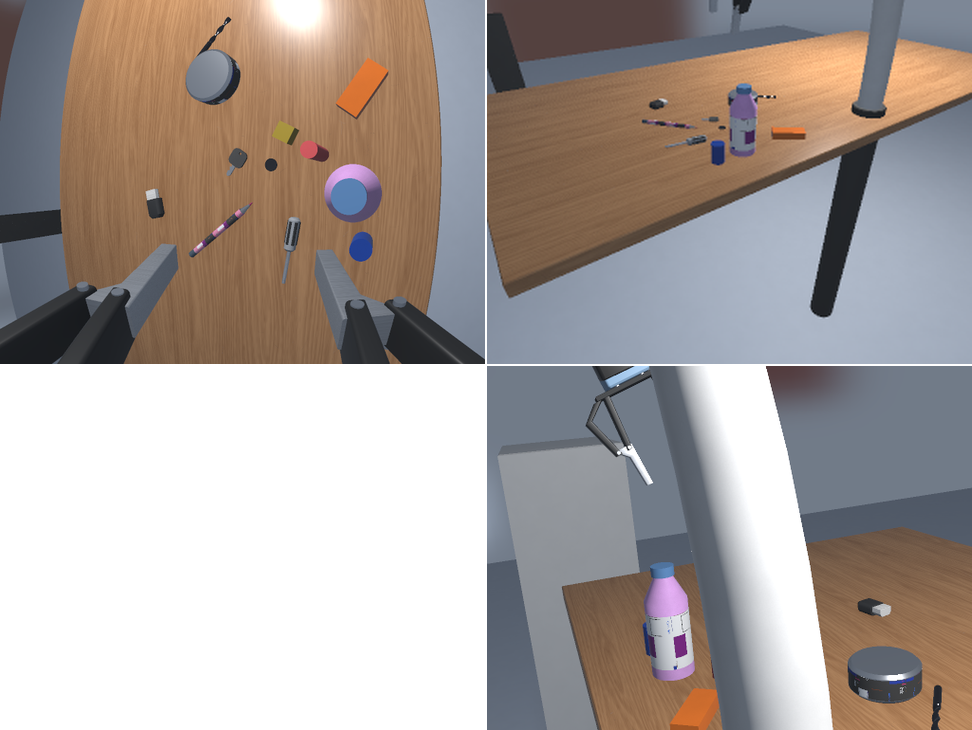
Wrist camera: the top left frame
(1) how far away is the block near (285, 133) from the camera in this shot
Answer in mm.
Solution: Around 373 mm.
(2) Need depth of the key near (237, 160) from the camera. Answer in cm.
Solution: Approximately 42.8 cm.
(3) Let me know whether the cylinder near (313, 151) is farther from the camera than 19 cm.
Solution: yes
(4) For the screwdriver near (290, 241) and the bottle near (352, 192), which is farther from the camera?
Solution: The screwdriver, by depth.
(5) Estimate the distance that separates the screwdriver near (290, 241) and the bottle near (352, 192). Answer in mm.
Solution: Around 177 mm.
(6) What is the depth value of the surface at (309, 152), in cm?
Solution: The depth is 30.4 cm.
